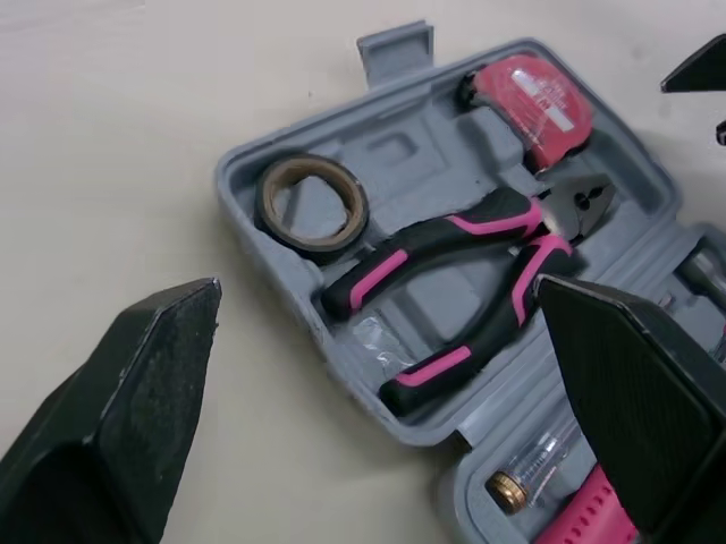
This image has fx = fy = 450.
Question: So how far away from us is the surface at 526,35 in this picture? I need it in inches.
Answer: 9.7 inches.

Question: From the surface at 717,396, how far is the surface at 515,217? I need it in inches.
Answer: 5.0 inches

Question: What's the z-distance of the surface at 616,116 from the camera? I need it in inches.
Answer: Close to 8.5 inches.

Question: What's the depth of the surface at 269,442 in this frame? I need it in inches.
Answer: Around 5.3 inches.

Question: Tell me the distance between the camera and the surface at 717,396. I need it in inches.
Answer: The camera is 2.2 inches from the surface at 717,396.

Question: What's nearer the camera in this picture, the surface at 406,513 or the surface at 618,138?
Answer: Pretty sure it's the surface at 406,513.

